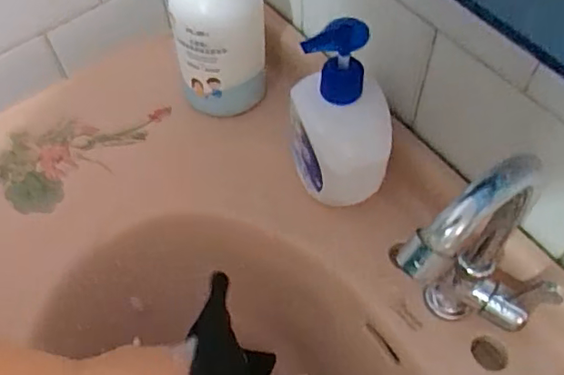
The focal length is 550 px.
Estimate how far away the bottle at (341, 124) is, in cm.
43.1
